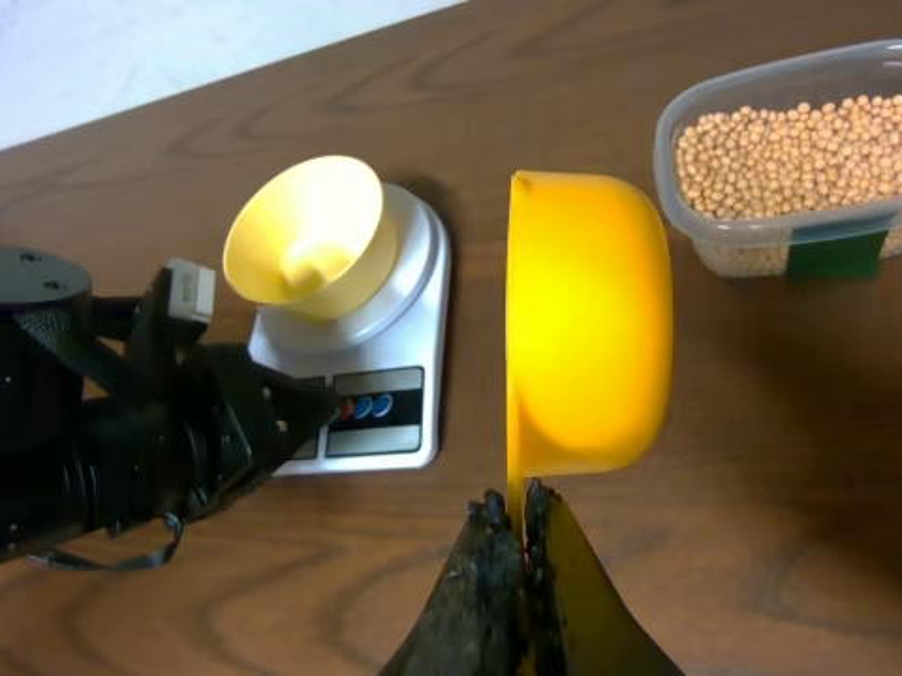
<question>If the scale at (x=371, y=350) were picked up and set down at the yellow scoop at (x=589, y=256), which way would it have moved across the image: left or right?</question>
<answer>right</answer>
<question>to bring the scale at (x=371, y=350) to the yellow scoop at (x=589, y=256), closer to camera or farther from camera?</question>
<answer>closer</answer>
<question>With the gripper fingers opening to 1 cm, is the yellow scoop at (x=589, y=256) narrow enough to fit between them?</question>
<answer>no</answer>
